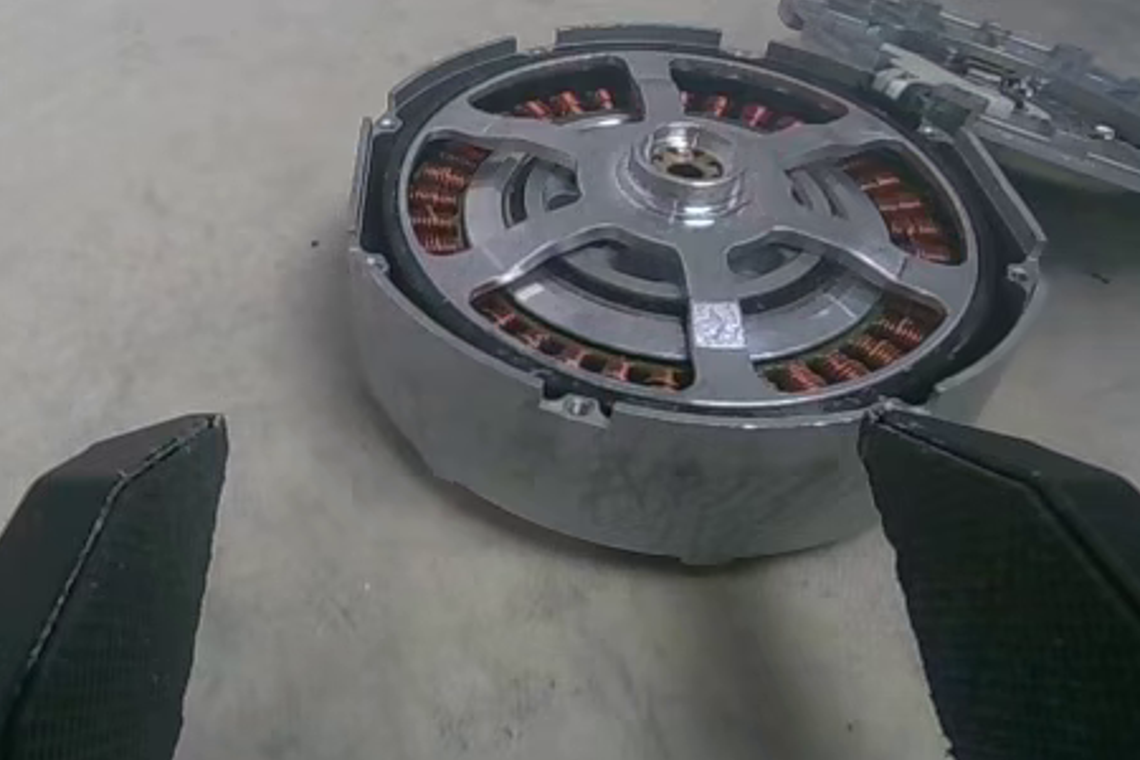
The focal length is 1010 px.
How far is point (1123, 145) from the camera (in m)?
0.141
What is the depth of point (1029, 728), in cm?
7.3
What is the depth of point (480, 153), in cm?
14.0
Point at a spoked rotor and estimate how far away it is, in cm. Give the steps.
Pixel: (687, 229)
Endpoints: (353, 218), (993, 364)
Span in the image = sqrt((993 - 353)**2 + (364 - 218)**2) = 656 px
Actual span ~ 7.8 cm
Distance = focal length * actual span / span in the image = 1010 * 7.8 / 656 = 12.0 cm
